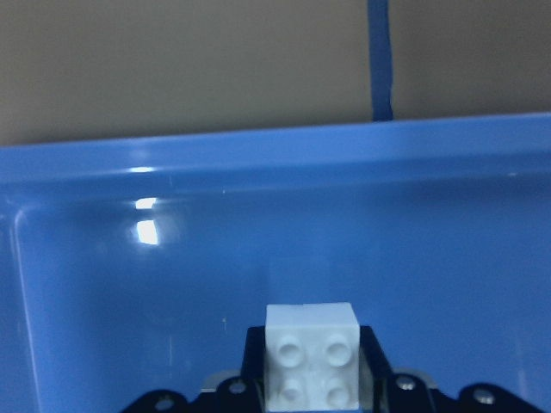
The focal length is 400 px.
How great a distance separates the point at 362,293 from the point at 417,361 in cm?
4.3

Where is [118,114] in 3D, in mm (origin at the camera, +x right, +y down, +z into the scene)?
(-71, -42, 179)

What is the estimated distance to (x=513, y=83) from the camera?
178 mm

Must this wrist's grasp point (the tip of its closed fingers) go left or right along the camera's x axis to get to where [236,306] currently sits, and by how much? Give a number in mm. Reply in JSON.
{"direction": "left", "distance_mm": 32}

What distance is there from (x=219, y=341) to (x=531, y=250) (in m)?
0.152

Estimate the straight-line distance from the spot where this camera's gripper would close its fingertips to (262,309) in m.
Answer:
0.035

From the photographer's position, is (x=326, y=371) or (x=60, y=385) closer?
(x=326, y=371)

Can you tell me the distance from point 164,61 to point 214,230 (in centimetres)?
7.8

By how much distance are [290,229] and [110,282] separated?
8.7 centimetres

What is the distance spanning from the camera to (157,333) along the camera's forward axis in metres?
0.188

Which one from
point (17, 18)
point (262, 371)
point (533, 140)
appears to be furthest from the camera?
point (17, 18)

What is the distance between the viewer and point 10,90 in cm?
17.7

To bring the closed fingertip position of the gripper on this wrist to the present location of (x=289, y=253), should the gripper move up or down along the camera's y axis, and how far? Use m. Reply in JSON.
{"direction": "up", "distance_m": 0.037}

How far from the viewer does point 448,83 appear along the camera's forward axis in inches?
7.01

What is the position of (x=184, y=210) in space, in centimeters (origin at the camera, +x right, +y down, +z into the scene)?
(-4.2, 0.1, 18.2)

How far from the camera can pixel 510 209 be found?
0.183 m

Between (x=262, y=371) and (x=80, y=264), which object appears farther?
(x=80, y=264)

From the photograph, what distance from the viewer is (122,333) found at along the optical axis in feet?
0.617

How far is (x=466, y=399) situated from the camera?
0.102 metres

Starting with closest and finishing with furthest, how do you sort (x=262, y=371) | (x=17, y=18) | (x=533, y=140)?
(x=262, y=371) → (x=533, y=140) → (x=17, y=18)

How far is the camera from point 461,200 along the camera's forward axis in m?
0.182

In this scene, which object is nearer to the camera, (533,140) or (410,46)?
(533,140)

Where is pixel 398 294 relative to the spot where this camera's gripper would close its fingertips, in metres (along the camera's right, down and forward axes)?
(0.044, -0.017, 0.027)

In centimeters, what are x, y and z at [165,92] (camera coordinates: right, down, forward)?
(-5.0, -5.1, 17.8)

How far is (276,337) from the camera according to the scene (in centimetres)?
13.2

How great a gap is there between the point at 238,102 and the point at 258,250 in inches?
2.66

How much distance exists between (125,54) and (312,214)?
0.359 feet
